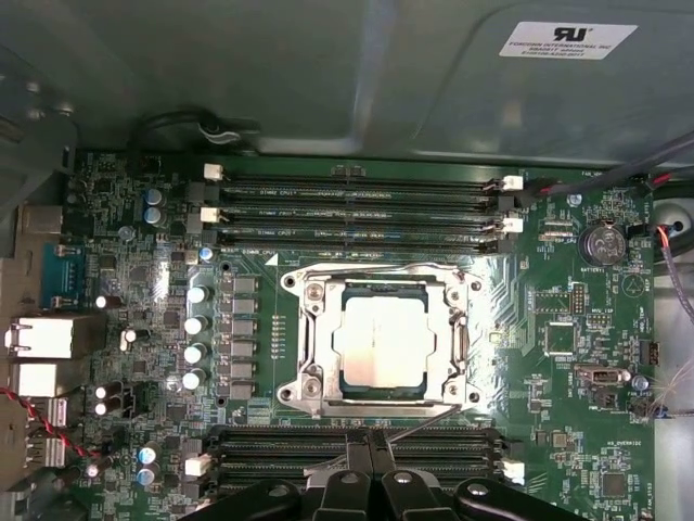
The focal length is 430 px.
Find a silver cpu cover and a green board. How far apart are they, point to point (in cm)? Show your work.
Silver cpu cover: pixel (382, 353), depth ≈ 20.6 cm
Green board: pixel (553, 315), depth ≈ 21.9 cm
Offset across the image ≈ 9.1 cm
Depth offset = 21.9 − 20.6 = 1.3 cm
Straight-line distance = √(offset across the image² + depth offset²) = √(9.1² + 1.3²) = 9.2 cm
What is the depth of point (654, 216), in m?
0.239
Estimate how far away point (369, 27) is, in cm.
11.3
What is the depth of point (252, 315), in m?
0.211
